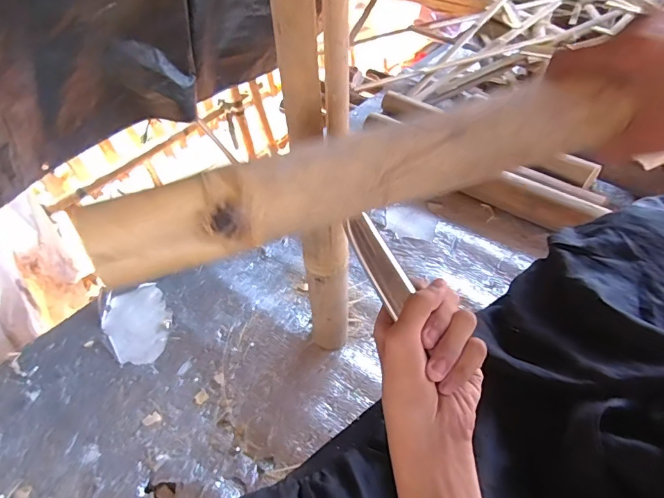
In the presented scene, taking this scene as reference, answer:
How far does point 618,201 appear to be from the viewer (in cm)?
83.8

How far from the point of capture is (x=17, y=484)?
1.862 ft

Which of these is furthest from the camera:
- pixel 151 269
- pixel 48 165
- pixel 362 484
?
pixel 48 165

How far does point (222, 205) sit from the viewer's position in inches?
10.30

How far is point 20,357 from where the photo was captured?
0.704m

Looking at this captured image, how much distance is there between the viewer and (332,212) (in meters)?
0.286

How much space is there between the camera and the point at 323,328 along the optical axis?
65.3 cm

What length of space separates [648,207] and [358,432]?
18.47 inches

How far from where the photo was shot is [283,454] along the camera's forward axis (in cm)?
58.8

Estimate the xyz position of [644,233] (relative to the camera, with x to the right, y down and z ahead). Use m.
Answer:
(0.375, -0.018, 0.533)

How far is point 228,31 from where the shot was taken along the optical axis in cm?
125.1

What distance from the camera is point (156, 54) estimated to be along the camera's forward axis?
3.621ft

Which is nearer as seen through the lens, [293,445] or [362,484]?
[362,484]

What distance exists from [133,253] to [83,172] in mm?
1237

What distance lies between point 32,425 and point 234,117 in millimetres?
1153

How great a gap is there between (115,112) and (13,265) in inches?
18.79

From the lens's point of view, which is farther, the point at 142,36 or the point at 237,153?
the point at 237,153

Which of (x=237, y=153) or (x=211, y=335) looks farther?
(x=237, y=153)

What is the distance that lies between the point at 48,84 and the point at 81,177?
0.355m

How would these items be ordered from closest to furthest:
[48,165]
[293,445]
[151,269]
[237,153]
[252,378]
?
[151,269], [293,445], [252,378], [48,165], [237,153]

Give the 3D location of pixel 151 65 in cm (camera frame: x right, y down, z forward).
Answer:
(-45.4, -46.0, 111.5)

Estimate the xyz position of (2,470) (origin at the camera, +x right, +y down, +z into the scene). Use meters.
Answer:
(-0.429, 0.289, 0.579)

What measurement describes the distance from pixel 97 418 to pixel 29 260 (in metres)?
0.749
